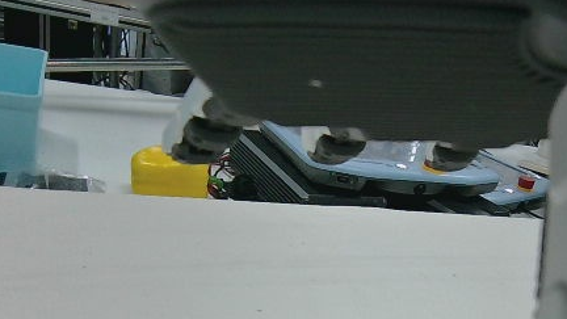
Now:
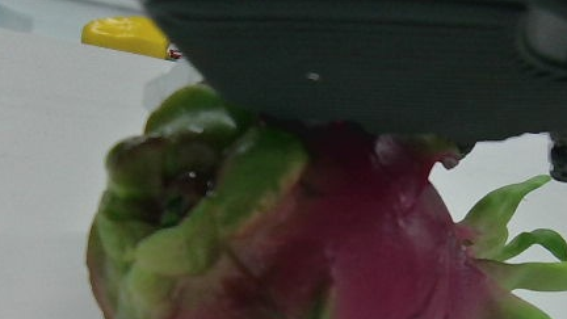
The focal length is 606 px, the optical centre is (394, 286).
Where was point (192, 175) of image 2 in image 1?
out of view
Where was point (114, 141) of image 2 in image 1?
[200, 311]
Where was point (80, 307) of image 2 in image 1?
out of view
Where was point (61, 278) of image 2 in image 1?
out of view
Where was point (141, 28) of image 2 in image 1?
hidden
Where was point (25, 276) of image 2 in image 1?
out of view
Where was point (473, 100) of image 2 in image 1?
on the gripper
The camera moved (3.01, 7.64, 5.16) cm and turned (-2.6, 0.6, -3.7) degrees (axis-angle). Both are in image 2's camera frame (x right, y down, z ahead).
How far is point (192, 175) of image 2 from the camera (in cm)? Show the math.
In image 1: out of view, so can't triangulate
Depth by eye: about 14.6 cm
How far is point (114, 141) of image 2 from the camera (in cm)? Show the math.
In image 1: (200, 311)
Lens distortion: small
Corrected for the turn = (200, 311) rotated by (2.6, -0.6, 3.7) degrees = (193, 271)
Disparity in y = 271 - 141 = 130 px
Pixels from centre = 271 - 286 = -15 px
Depth = (focal length * move down - pixels from centre * move ahead) / disparity = (606 * 7.64 - (-15) * 5.16) / 130 = (4629.84 - (-77.4)) / 130 = 4707.24 / 130 = 36.2 cm
